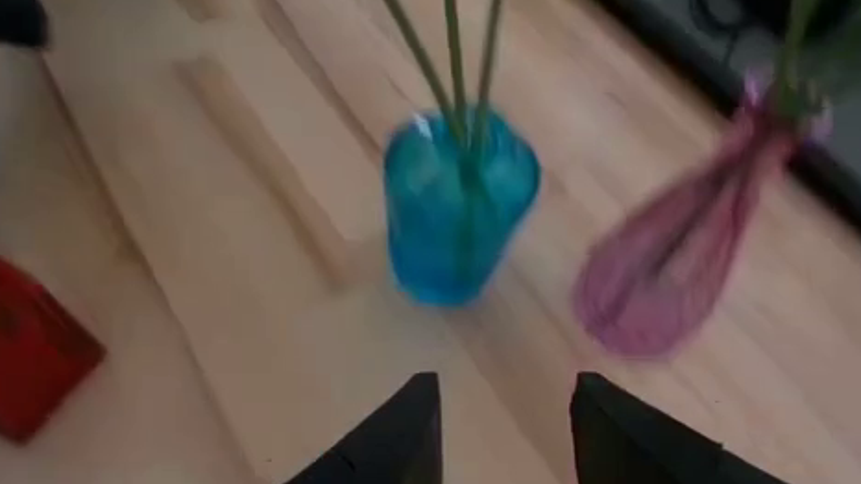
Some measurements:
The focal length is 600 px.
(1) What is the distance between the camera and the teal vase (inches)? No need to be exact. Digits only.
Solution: 10
